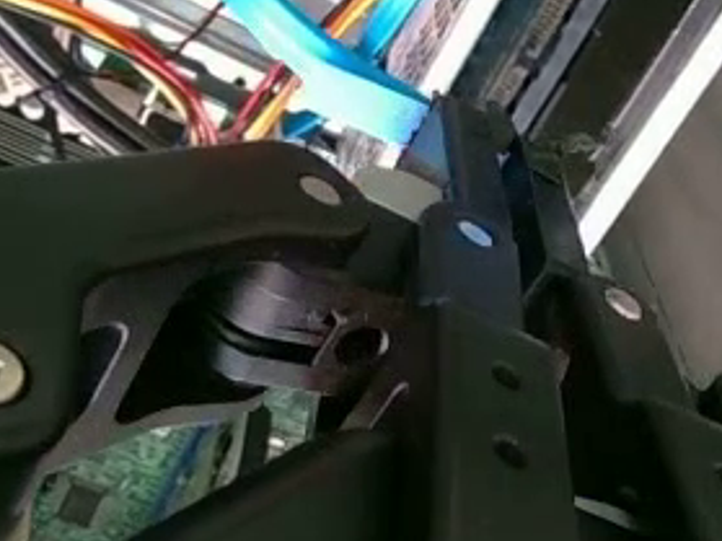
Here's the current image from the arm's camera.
Estimate the true distance between the point at (552,361) and the point at (146,342).

approx. 3.9cm

How far away does the point at (531,425) sit from the point where this was shot?

approx. 8.8cm

ok so the point at (63,358) and the point at (146,342), which one is further away from the camera in this shot

the point at (146,342)

whats closer to the camera the point at (252,518) or the point at (192,386)

the point at (252,518)

Is the point at (552,361) at less than 20cm from the camera? Yes or no?

yes

What distance is the point at (345,231) from the camera at?

approx. 10.6cm

Quick check: how far is the point at (63,358) from the point at (192,386)?

approx. 3.6cm

